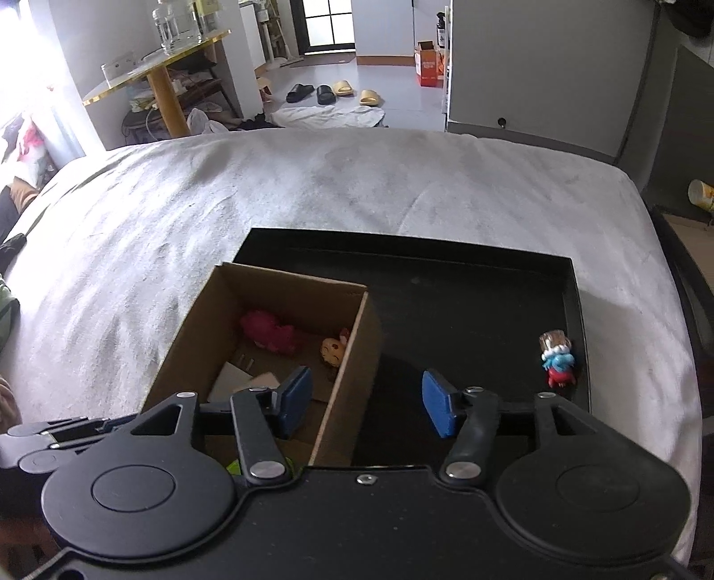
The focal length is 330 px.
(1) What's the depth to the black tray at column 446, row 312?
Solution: ~36.9 cm
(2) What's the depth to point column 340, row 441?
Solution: ~23.6 cm
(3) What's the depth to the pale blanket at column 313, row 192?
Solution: ~53.4 cm
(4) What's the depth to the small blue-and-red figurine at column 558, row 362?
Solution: ~29.8 cm
